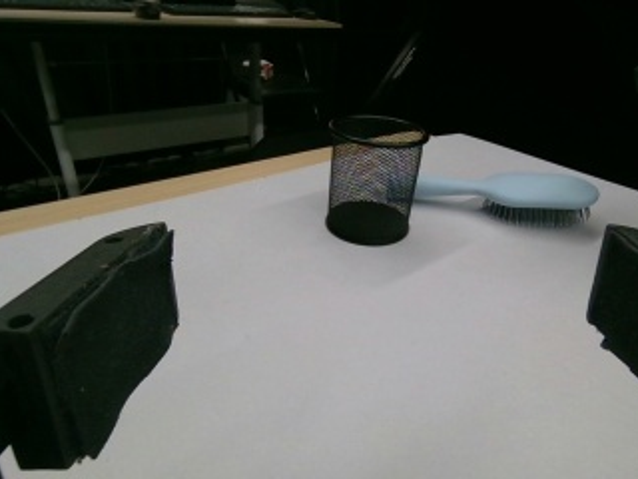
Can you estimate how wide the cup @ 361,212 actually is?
It's about 75 mm across.
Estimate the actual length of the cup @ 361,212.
It measures roughly 125 mm.
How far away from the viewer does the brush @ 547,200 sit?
Close to 438 mm.
